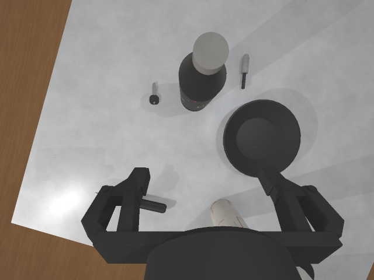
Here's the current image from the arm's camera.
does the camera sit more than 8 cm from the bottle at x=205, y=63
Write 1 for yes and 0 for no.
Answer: 1
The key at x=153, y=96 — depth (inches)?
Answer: 11.7 in
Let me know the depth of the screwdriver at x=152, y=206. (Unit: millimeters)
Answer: 298 mm
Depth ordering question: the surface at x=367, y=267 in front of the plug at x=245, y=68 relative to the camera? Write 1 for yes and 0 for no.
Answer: 0
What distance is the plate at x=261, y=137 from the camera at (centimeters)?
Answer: 30.8 cm
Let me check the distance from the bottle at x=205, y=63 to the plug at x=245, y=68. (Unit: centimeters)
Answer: 20.3 cm
